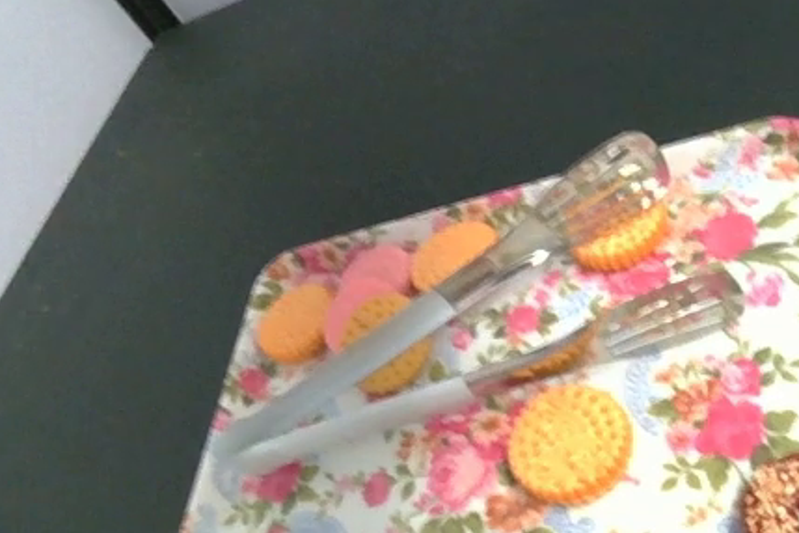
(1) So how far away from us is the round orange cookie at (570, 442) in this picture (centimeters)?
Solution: 30.6
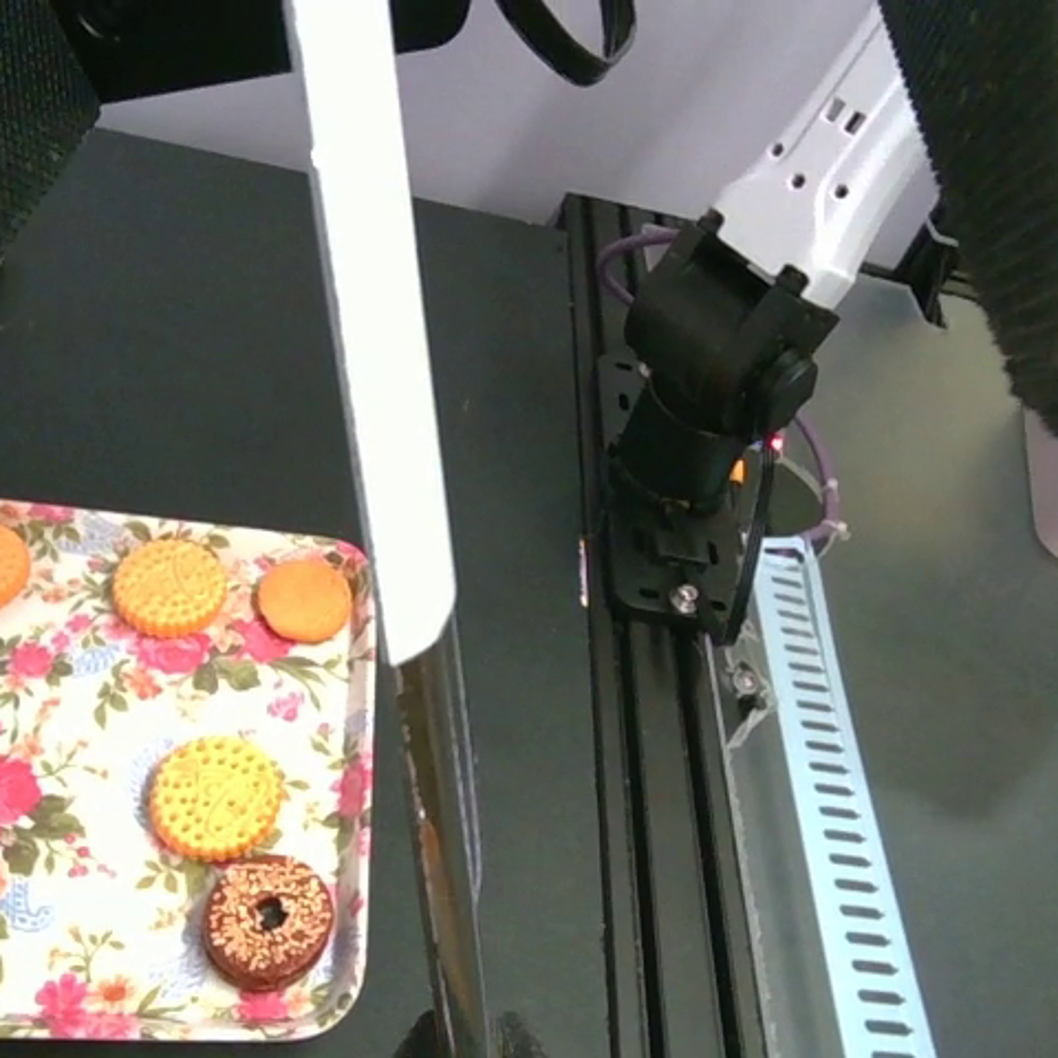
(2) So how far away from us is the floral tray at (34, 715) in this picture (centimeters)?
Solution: 36.6
